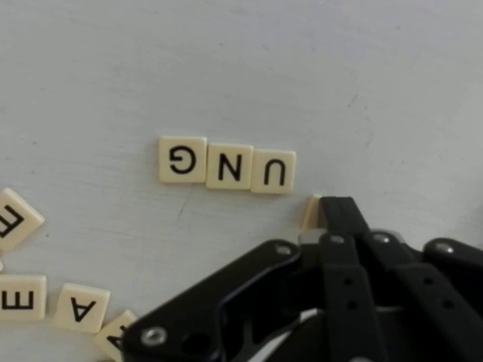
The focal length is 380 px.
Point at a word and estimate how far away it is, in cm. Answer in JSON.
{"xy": [231, 167], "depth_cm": 16.1}
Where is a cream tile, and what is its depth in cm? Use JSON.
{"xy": [7, 219], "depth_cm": 14.7}
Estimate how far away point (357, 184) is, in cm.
17.9
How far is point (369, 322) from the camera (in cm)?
8.2
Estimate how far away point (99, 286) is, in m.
0.164
